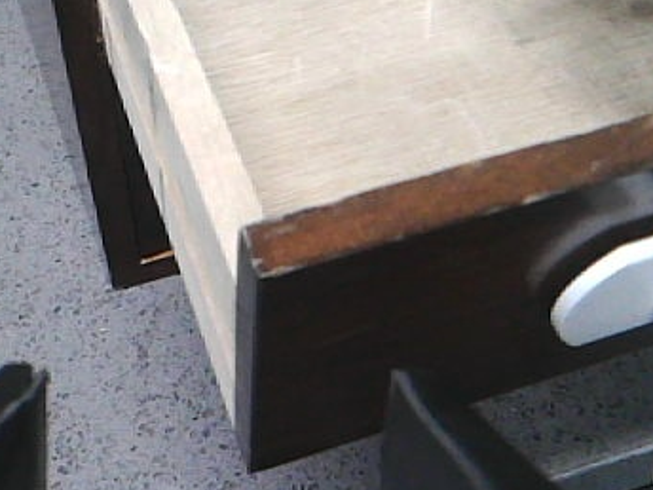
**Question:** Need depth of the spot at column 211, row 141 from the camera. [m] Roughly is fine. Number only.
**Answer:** 0.17

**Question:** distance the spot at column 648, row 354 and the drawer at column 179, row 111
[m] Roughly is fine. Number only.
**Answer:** 0.23

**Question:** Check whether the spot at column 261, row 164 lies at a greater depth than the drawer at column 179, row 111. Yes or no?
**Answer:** yes

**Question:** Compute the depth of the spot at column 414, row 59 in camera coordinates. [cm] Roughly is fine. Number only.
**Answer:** 27

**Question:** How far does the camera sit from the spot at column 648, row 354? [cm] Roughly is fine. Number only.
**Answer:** 35

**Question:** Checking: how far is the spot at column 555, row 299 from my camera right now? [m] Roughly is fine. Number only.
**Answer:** 0.18

